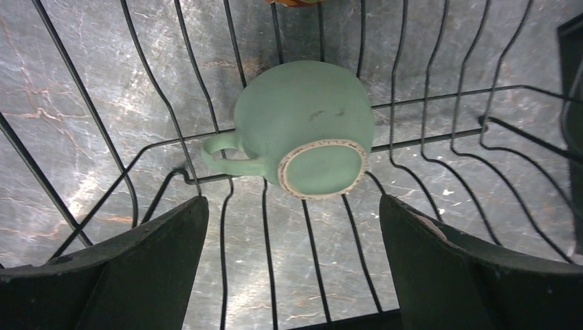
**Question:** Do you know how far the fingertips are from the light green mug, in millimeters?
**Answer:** Approximately 45 millimeters

